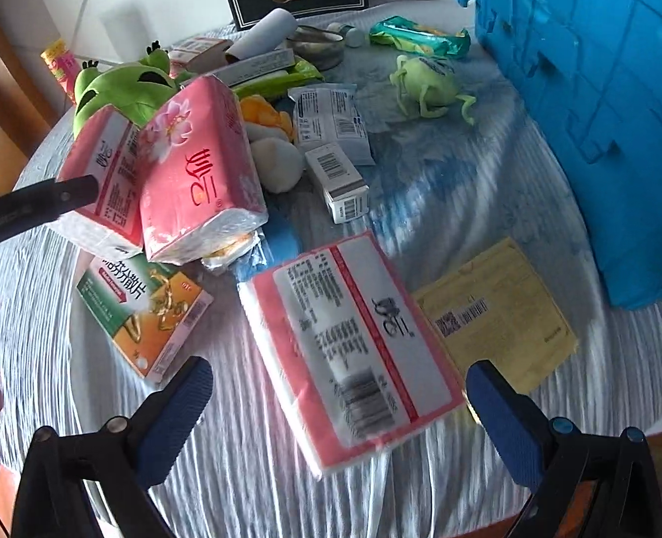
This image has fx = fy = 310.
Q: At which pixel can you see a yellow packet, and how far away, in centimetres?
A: (495, 313), 18.2 cm
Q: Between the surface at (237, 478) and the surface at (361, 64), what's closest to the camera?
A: The surface at (237, 478)
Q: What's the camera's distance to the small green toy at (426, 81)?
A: About 24.8 cm
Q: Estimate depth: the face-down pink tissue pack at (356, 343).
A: About 14.5 cm
